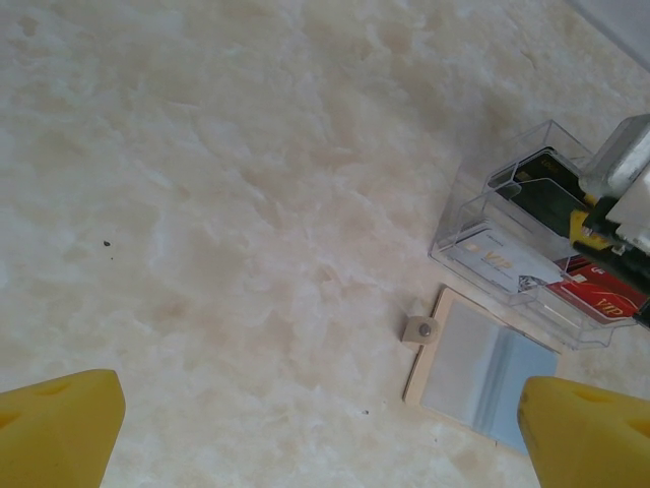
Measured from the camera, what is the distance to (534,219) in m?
0.327

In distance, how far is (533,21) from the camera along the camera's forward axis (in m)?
0.458

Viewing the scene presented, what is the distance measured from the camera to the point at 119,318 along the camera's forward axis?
0.839ft

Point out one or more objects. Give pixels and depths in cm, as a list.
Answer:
- marbled table (204,203): 28.8 cm
- blue-grey card (488,371): 34.6 cm
- red card (599,295): 35.5 cm

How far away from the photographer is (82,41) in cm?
27.4

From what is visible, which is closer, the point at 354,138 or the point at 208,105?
the point at 208,105

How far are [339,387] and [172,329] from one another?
130 mm

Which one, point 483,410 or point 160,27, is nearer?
point 160,27

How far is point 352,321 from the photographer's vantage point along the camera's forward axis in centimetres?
31.6

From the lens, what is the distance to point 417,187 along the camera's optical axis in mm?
360

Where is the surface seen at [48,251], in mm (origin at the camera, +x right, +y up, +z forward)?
(-169, -3, 247)

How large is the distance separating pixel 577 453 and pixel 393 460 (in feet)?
0.876

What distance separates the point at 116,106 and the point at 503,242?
0.306 meters

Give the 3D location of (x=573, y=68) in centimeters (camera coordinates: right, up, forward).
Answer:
(30.4, 21.3, 47.1)

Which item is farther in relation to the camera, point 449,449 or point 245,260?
point 449,449

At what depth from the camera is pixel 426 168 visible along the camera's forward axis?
1.203ft

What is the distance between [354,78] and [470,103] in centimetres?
13.0

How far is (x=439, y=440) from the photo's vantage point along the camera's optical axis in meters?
0.326
